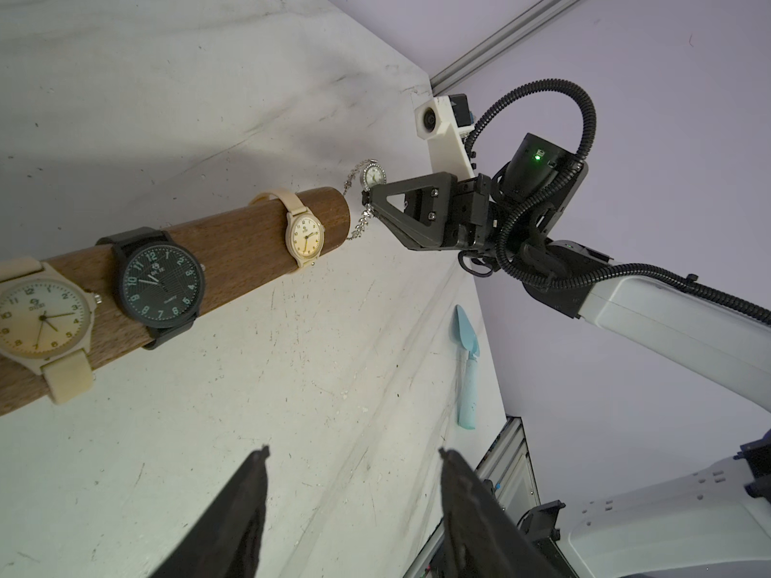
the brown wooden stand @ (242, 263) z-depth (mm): 204
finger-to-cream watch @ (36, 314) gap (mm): 133
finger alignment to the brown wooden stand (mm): 73 to the left and 7 up
